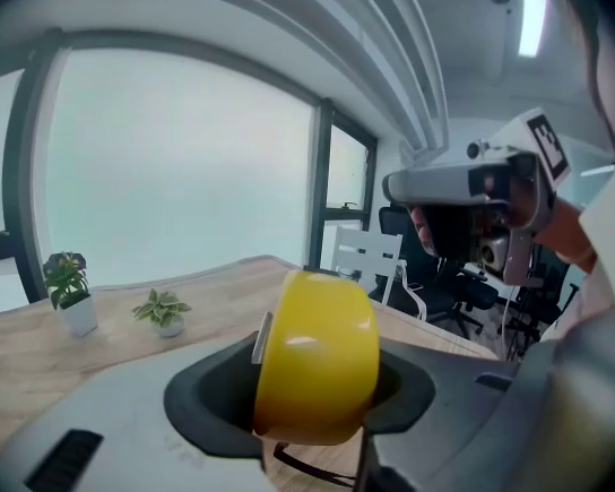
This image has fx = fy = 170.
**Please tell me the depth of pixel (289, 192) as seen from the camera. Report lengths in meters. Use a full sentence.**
Pixel (289, 192) is at a depth of 1.135 m.

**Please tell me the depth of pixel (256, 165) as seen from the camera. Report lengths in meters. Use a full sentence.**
Pixel (256, 165) is at a depth of 0.909 m.

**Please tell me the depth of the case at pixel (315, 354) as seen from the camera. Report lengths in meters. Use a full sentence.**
The case at pixel (315, 354) is at a depth of 0.059 m.

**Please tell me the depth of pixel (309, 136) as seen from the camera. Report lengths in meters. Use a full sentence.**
Pixel (309, 136) is at a depth of 1.135 m.

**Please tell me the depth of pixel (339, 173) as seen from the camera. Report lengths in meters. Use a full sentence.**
Pixel (339, 173) is at a depth of 1.435 m.

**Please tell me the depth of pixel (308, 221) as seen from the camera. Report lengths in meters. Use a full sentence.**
Pixel (308, 221) is at a depth of 1.310 m.

